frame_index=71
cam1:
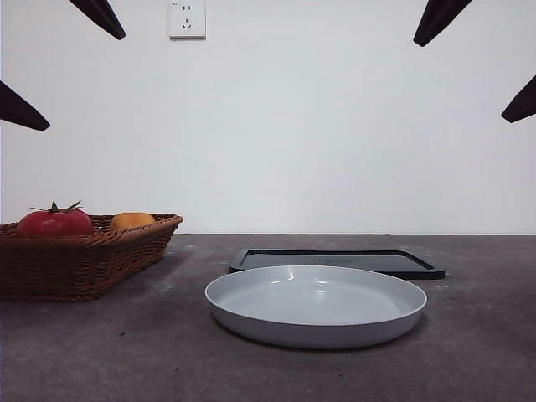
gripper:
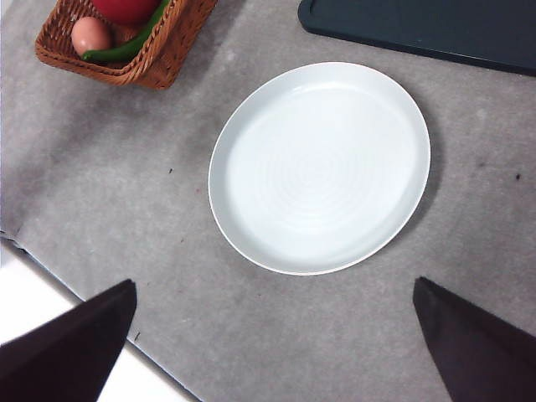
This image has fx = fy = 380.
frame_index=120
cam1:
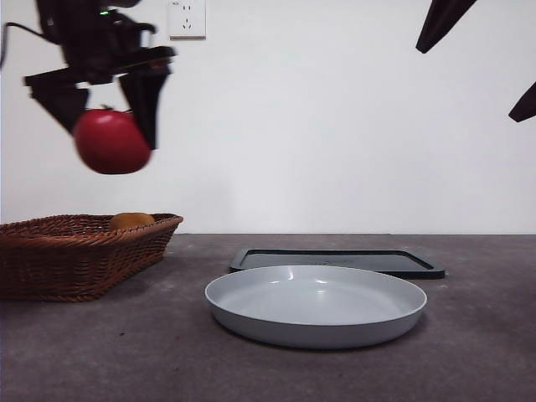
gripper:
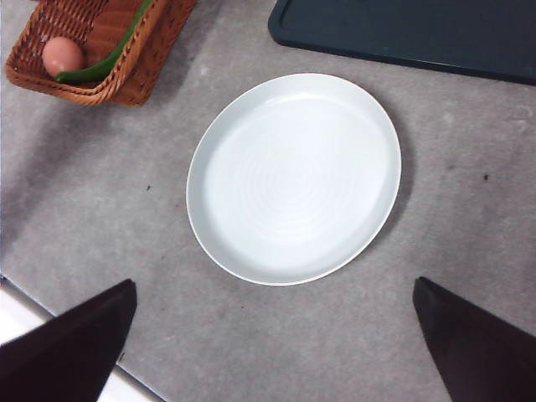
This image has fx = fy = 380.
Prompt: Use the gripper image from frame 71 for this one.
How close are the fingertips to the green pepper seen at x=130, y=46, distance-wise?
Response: about 37.9 cm

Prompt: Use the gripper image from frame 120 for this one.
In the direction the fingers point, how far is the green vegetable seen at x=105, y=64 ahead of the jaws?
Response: about 32.7 cm

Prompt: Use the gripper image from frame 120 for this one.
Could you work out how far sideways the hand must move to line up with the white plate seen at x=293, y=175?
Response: right 1.6 cm

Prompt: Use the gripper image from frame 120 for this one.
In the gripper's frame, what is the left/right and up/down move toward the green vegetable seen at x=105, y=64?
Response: left 18.1 cm and up 6.1 cm

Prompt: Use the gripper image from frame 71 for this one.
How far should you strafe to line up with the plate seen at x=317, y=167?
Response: right 3.6 cm

